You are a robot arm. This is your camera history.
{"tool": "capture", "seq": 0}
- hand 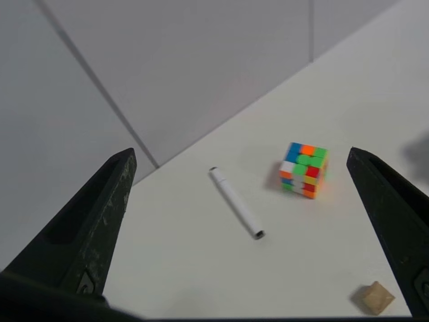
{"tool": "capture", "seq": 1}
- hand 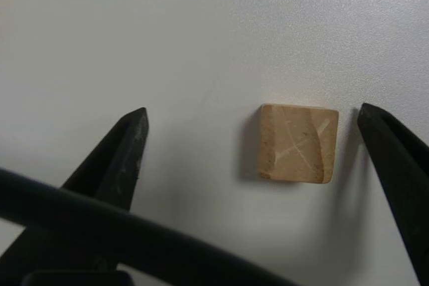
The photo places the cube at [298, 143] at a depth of 109 mm.
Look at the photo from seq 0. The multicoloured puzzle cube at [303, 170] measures 61 mm across.
